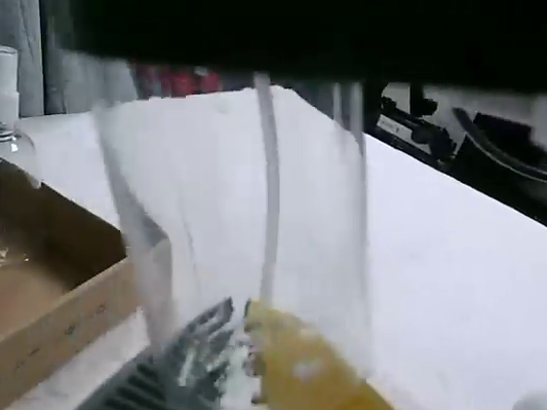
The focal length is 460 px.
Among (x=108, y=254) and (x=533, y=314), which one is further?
(x=533, y=314)

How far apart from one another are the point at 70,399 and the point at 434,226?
0.405 m

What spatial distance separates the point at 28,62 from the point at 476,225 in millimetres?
517

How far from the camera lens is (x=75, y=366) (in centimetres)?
27.9

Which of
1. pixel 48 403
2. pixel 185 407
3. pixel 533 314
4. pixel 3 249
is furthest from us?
pixel 533 314

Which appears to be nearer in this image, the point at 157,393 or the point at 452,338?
the point at 157,393

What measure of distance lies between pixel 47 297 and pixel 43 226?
0.050m

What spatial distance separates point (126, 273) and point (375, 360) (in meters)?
0.188

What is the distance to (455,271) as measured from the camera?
45.8 cm

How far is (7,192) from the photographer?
12.36 inches

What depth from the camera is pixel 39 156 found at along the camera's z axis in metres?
0.465

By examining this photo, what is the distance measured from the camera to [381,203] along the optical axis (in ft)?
1.773

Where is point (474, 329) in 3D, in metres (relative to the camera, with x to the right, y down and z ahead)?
(0.170, 0.105, 0.392)

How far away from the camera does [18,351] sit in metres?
0.234

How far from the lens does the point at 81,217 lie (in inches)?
12.05

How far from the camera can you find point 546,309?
0.436m

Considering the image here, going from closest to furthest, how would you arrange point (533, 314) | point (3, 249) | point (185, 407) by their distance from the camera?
point (185, 407), point (3, 249), point (533, 314)

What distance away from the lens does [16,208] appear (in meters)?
0.322

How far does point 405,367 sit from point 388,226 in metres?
0.190

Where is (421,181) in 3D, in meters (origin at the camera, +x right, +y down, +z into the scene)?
(0.196, -0.031, 0.619)

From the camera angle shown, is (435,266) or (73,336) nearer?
(73,336)

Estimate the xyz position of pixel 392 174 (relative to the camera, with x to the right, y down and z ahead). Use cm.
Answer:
(15.8, -4.1, 61.8)

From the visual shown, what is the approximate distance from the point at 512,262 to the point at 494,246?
2.8 cm
